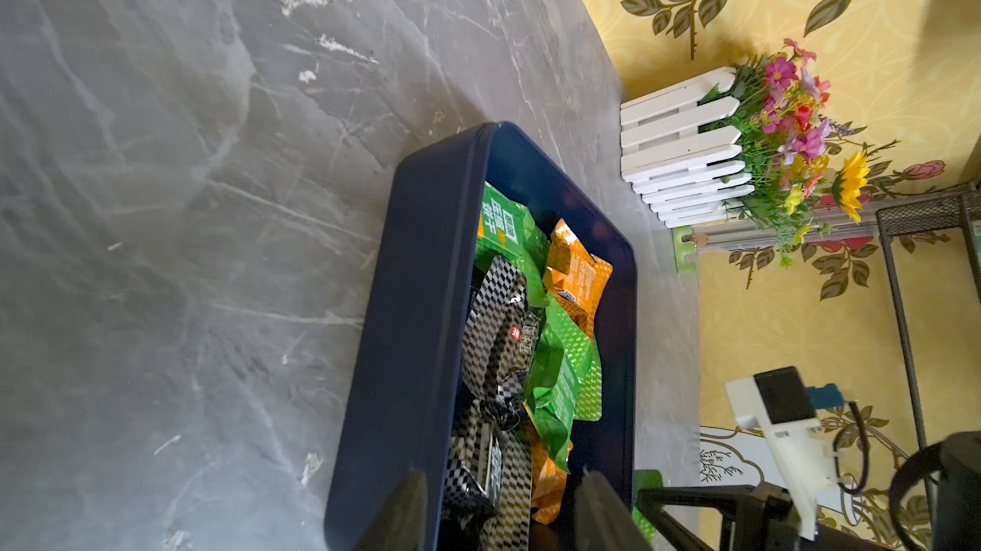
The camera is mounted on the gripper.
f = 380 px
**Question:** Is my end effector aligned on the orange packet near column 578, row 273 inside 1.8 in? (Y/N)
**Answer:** N

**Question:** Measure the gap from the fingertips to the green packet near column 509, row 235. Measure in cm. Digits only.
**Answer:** 14.5

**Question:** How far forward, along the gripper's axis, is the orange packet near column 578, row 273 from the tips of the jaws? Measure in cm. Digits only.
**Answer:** 17.3

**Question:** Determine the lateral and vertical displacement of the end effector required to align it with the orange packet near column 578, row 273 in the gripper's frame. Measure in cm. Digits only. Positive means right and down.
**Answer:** [5.7, 2.9]

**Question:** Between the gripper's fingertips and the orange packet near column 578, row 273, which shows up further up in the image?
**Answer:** the orange packet near column 578, row 273

